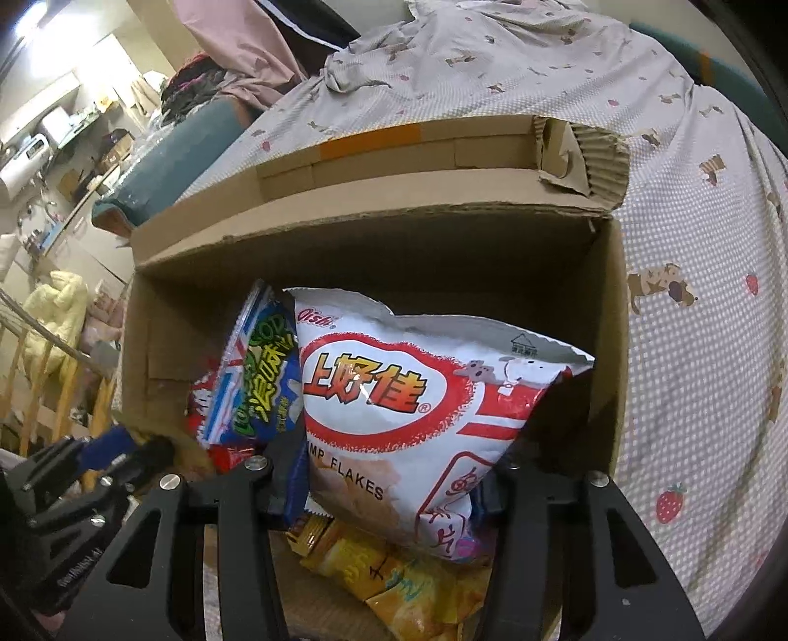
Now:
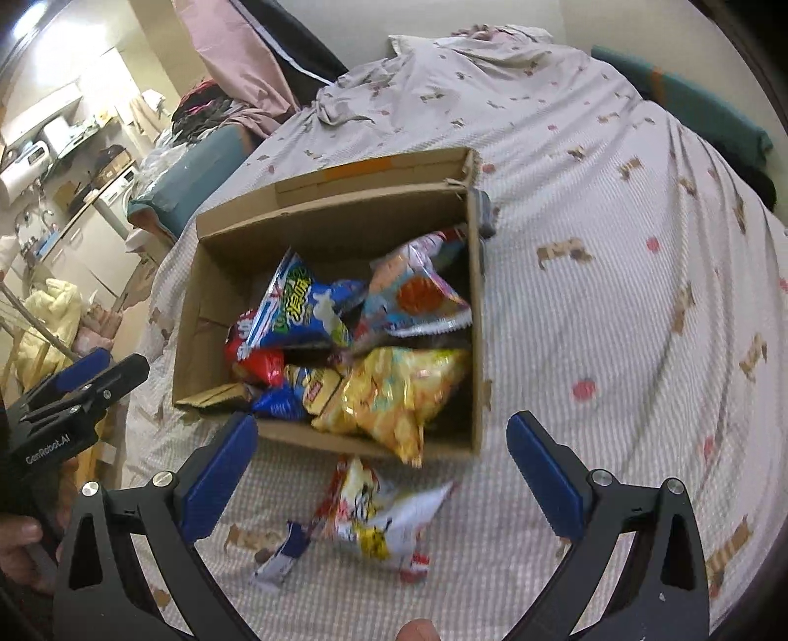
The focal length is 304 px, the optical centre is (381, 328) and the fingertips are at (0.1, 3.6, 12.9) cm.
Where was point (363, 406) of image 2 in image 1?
[373, 575]
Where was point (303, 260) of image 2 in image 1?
[279, 302]
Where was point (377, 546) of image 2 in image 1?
out of view
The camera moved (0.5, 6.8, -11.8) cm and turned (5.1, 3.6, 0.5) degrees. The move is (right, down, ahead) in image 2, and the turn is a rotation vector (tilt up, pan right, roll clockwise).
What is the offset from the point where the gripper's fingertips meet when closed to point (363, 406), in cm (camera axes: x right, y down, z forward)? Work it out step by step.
Same point in image 1: (373, 575)
Lens distortion: too large to triangulate
Depth ≈ 21.3 cm
Right of the camera = (x − centre x) × depth / focal length = (363 − 381) × 21.3 / 304 = -1.3 cm
Down from the camera = (y − centre y) × depth / focal length = (406 − 328) × 21.3 / 304 = 5.5 cm
Offset = (right, down, depth) − fingertips = (-1.3, 5.5, 21.3) − (0.1, 3.6, 12.9) = (-1.4, 1.9, 8.4) cm
Between the fingers? no
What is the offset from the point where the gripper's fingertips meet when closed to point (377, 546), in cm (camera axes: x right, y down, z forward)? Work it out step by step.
Same point in image 1: out of view, so can't triangulate
Depth ≈ 16.0 cm
Right of the camera ≈ -0.3 cm
Down from the camera ≈ 14.2 cm
Offset = (right, down, depth) − fingertips = (-0.3, 14.2, 16.0) − (0.1, 3.6, 12.9) = (-0.4, 10.6, 3.1) cm
Between the fingers? no
